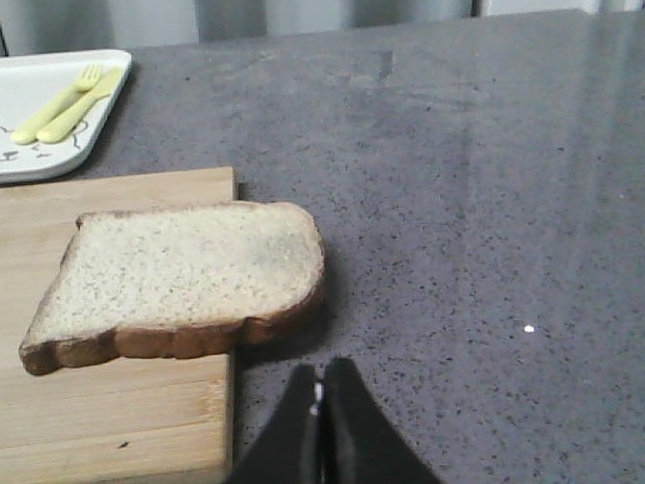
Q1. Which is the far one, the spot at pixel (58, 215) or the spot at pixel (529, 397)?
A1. spot at pixel (58, 215)

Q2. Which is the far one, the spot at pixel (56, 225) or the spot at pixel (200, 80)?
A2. spot at pixel (200, 80)

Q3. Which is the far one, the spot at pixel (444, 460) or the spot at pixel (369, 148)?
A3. spot at pixel (369, 148)

